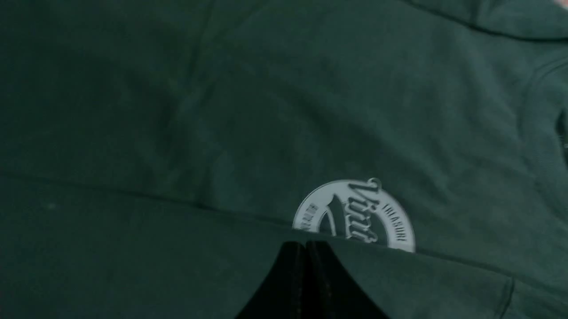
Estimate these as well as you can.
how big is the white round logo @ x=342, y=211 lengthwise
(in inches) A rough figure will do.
It's about 3 in long.

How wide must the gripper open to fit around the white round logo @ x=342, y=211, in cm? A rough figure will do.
4 cm or so.

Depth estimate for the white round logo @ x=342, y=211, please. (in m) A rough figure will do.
I'd say 0.28 m.

